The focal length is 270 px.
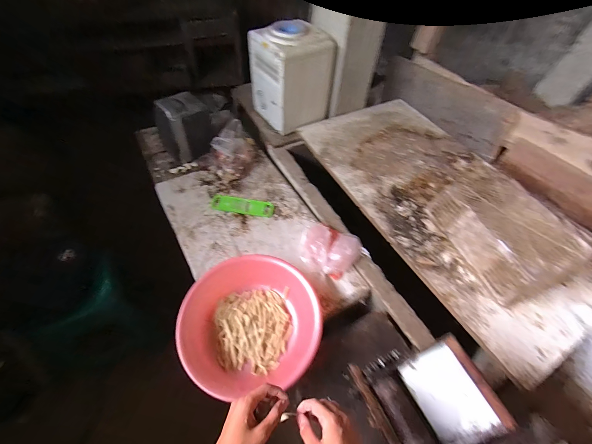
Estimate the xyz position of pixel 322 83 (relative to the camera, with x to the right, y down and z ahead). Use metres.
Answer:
(0.132, -0.703, 1.381)

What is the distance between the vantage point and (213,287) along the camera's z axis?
2.931 ft

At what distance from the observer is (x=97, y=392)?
1.038 m

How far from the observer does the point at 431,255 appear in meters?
1.076

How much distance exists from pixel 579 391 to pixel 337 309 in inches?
36.18

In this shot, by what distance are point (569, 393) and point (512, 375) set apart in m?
0.375

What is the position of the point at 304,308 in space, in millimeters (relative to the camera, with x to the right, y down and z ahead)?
(27, 279, 875)

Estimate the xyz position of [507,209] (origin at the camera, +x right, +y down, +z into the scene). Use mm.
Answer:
(881, -51, 1132)

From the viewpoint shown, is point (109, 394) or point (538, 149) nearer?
point (109, 394)

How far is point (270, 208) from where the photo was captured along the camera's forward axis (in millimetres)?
1225

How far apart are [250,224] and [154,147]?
30.52 inches

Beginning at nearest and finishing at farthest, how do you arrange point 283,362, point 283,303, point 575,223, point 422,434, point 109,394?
point 422,434, point 283,362, point 283,303, point 109,394, point 575,223

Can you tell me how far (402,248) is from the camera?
1102 mm

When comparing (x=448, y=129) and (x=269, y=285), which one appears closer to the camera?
(x=269, y=285)

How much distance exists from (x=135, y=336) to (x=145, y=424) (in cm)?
33.0

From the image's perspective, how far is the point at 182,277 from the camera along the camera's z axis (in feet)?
4.287

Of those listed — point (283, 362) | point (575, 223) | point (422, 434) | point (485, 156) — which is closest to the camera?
point (422, 434)

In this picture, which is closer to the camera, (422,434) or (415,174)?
(422,434)

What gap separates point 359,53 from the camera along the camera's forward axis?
1.366 metres

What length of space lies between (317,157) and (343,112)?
421 millimetres

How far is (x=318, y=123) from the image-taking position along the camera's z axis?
5.046 feet

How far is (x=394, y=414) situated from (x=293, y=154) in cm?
117.8

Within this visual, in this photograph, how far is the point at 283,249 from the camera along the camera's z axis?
3.575ft
